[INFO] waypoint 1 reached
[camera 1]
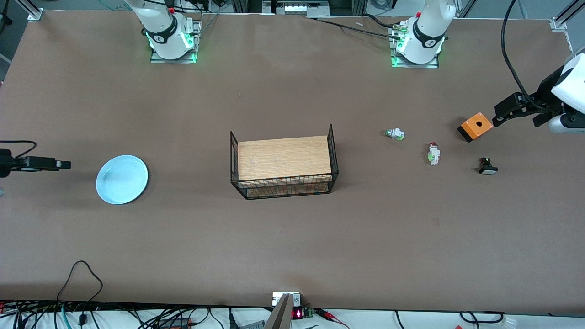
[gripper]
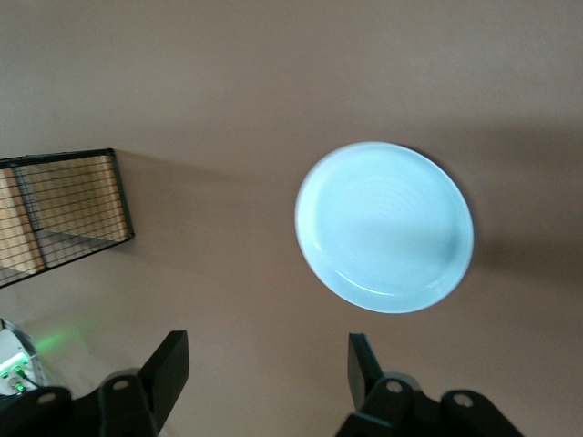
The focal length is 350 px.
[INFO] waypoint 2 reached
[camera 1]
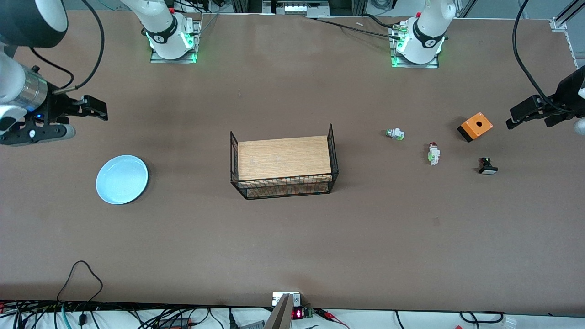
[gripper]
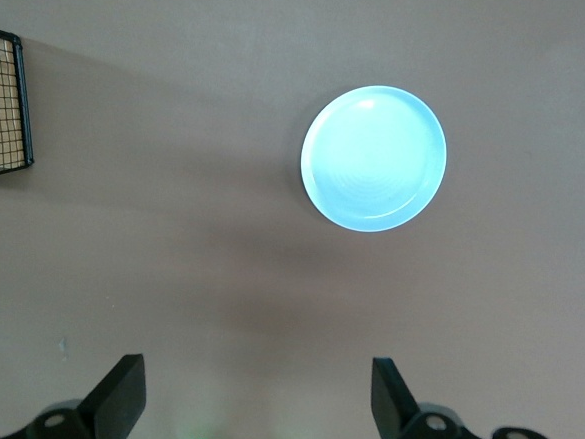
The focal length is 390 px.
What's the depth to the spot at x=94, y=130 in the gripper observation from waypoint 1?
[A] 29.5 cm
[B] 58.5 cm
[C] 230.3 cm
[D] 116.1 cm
[B]
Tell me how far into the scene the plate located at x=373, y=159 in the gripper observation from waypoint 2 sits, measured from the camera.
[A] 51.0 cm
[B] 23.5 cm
[A]
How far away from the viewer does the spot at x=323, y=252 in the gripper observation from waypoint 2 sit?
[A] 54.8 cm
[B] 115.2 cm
[A]
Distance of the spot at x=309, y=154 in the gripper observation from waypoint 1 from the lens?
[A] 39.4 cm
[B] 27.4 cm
[A]
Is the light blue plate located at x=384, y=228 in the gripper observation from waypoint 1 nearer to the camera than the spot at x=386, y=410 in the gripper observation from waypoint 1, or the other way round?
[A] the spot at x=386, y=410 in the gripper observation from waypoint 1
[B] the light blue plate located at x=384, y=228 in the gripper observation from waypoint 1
[A]
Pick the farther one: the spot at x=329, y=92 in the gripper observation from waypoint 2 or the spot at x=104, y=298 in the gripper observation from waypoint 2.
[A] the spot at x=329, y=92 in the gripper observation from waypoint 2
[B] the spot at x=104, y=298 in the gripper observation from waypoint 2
[B]
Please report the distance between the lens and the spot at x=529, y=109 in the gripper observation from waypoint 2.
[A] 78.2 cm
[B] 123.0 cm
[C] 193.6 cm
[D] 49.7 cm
[D]
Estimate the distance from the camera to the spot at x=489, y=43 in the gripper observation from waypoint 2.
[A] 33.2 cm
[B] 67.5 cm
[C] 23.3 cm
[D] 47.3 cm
[D]
